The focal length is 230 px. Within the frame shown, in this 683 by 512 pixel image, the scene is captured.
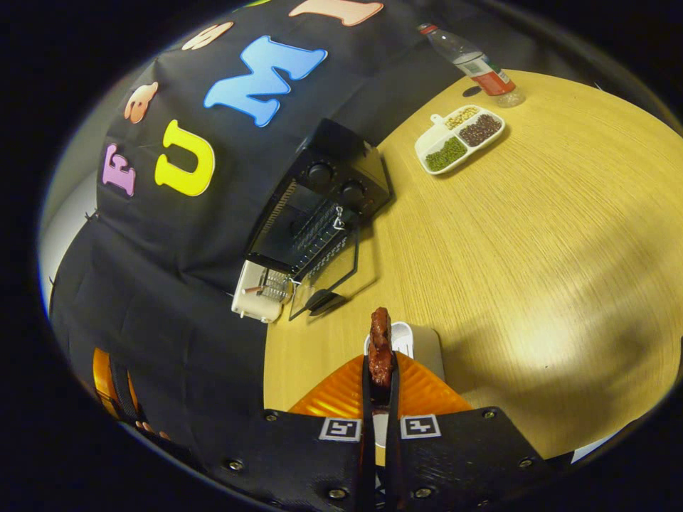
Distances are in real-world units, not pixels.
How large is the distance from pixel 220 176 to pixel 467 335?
2.899 ft

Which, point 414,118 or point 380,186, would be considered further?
point 414,118

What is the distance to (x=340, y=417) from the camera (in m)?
0.067

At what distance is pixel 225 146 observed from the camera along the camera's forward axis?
620mm

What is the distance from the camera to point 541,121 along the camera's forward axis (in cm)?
14.9

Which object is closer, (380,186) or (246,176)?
(380,186)

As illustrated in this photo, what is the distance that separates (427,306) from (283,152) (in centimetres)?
66.0

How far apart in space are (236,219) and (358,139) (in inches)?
24.96

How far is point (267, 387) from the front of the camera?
66.9cm

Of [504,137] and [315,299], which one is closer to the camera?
[504,137]

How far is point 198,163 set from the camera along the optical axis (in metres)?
0.656

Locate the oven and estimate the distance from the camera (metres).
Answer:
(321, 213), 0.561 metres

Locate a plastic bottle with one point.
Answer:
(476, 65)

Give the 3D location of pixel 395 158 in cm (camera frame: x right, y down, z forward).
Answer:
(10.8, -24.0, 44.0)

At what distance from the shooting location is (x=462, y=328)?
0.589 ft

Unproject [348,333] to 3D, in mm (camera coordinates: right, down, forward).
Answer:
(9, 139, 346)

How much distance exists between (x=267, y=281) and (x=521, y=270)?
0.635m

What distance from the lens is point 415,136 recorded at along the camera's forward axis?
0.403 m

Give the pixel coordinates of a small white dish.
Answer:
[404,338]

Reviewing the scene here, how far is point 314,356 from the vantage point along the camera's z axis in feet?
1.395
